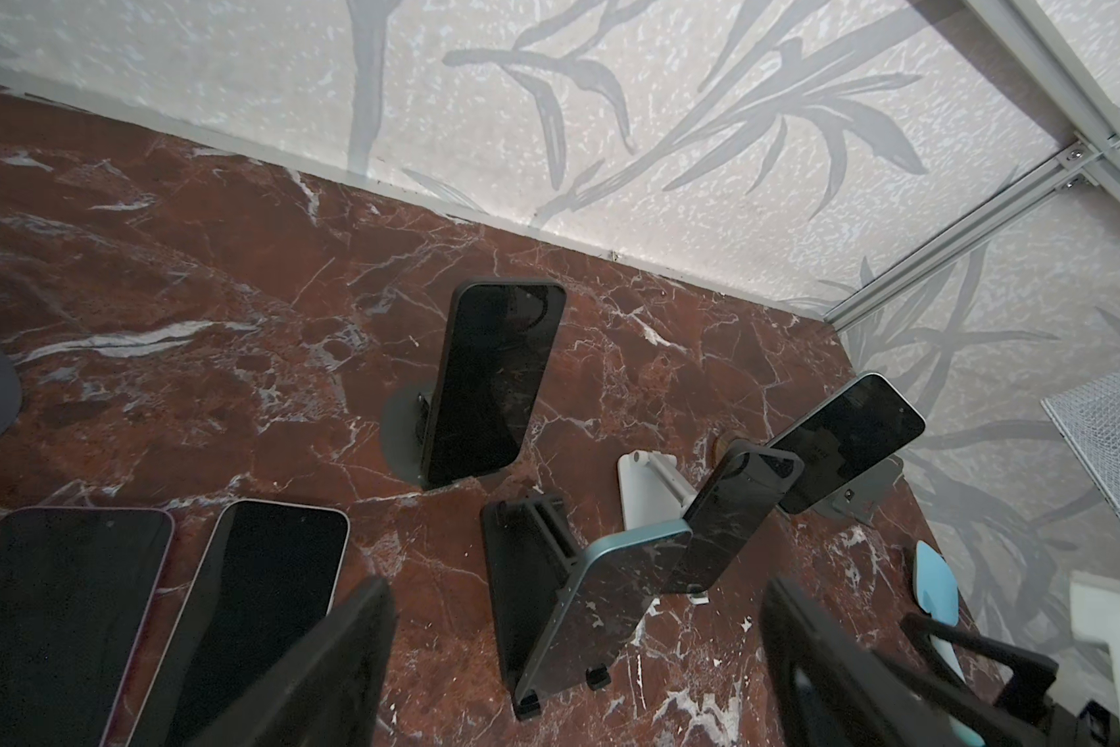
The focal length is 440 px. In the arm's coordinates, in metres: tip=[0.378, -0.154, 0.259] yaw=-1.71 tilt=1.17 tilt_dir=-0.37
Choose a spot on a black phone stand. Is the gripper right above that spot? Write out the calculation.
Black phone stand: at (529, 542)
Going straight down, the gripper lands at: (380, 675)
Error right in the image ≈ 0.089 m
Error up in the image ≈ 0.080 m
Image right, in the arm's axes = (cos(yaw), sin(yaw)) = (cos(-1.71), sin(-1.71)) = (-0.139, -0.990)
Image up, in the arm's axes = (-sin(yaw), cos(yaw)) = (0.990, -0.139)
Move = error right × image right + error up × image up = 0.089 × (-0.139, -0.990) + 0.080 × (0.990, -0.139) = (0.067, -0.099) m
Goal = tip + move = (0.378, -0.154) + (0.067, -0.099) = (0.445, -0.253) m
Distance to move = √(0.067² + (-0.099)²) = 0.120 m
Lined up (within 0.02 m)? 0.120 ≥ 0.02, so no
